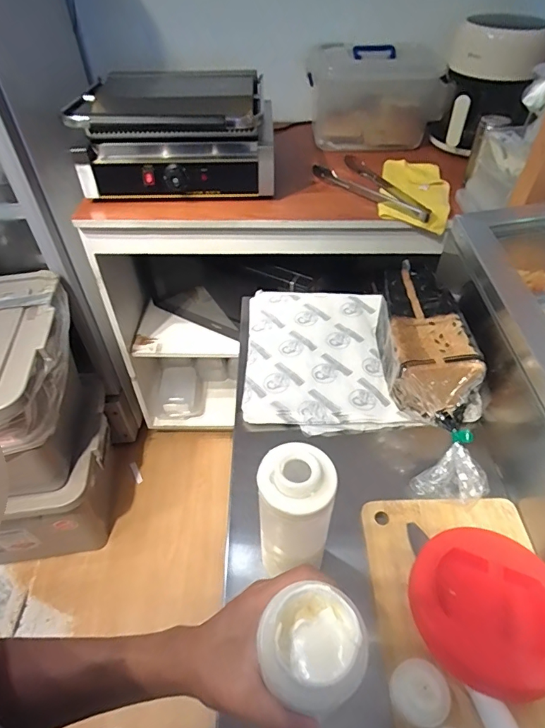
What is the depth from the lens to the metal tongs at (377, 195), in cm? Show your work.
Opposite edges: (312, 167), (428, 217)
Actual size across the line of sight ≈ 29.7 cm
Size in the image = √((428 − 312)² + (217 − 167)²) = 126 px
Focal length ≈ 450 px
Depth = focal length × actual size ÷ size in the image = 450 × 29.7 ÷ 126 = 106.1 cm
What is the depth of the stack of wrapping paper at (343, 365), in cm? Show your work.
Opposite edges: (245, 422), (427, 422)
Actual size across the line of sight ≈ 31.8 cm
Size in the image = 427 − 245 = 182 px
Depth = focal length × actual size ÷ size in the image = 450 × 31.8 ÷ 182 = 78.6 cm
